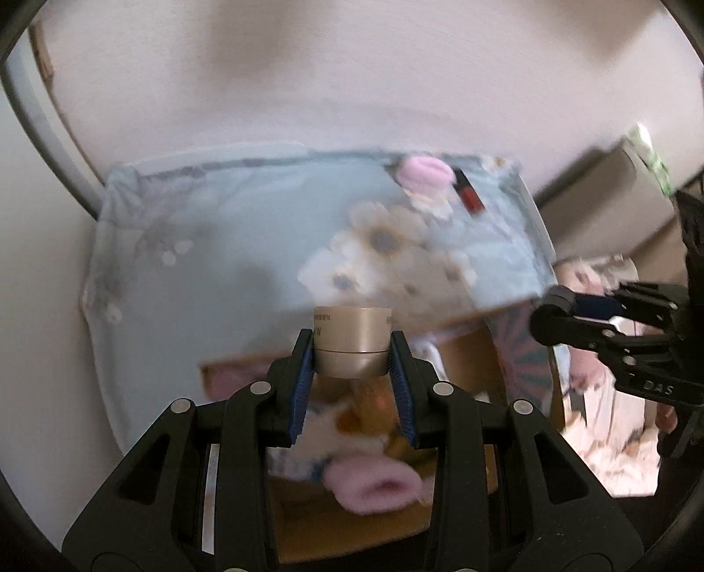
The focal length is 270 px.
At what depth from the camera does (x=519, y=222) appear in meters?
0.43

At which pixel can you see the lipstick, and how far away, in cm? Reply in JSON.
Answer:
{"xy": [468, 193], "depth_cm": 39.6}

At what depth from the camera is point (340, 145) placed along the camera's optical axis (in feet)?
1.08

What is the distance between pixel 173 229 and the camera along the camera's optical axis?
27.6 centimetres

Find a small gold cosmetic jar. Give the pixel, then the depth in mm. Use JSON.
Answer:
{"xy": [352, 341], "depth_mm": 104}

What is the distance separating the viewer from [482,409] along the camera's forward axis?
7.2 centimetres

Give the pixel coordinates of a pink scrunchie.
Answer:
[374, 484]

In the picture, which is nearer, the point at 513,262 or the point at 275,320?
the point at 275,320

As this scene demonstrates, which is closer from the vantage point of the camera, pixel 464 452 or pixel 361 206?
pixel 464 452

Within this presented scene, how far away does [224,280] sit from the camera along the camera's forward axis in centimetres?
27.8

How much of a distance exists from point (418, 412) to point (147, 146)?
367 millimetres

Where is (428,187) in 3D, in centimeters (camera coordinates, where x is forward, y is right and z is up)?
(37.0, 11.6, 14.4)

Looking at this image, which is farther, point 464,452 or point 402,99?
point 402,99

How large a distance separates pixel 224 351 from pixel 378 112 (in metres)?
0.33

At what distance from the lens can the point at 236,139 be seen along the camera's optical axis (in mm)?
274

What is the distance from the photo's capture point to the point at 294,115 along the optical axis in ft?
0.87

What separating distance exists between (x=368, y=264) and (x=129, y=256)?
307mm

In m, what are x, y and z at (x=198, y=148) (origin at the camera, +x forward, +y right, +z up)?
(0.264, -0.189, 0.169)

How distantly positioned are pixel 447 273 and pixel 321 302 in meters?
0.18

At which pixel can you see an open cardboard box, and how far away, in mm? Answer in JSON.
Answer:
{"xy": [479, 352], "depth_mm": 311}

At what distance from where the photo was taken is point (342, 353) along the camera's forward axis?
4.10 inches
